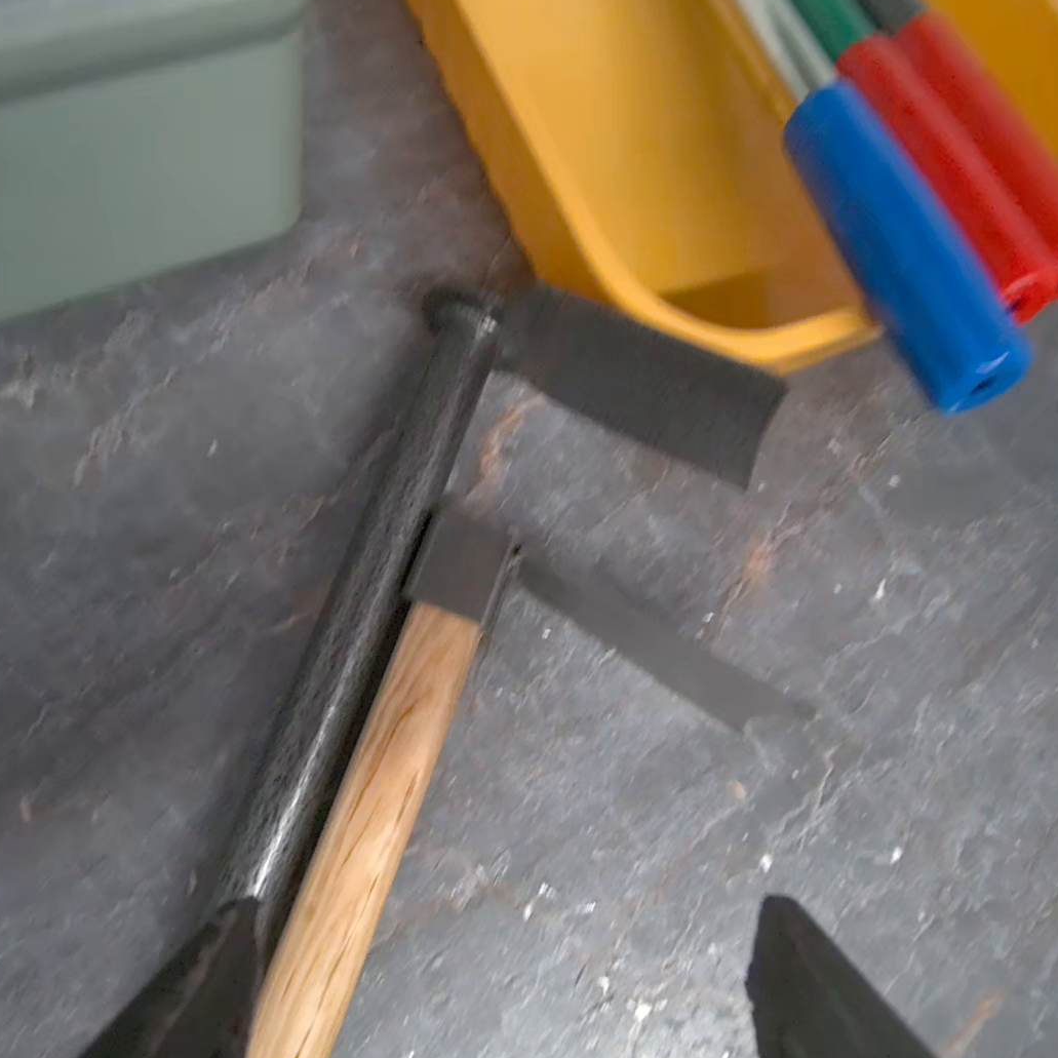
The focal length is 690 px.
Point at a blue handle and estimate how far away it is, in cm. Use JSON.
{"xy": [957, 337], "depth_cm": 19.0}
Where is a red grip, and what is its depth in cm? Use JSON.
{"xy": [937, 144], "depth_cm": 22.2}
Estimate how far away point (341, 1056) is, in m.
0.209
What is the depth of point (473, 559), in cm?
22.2
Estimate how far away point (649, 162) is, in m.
0.310
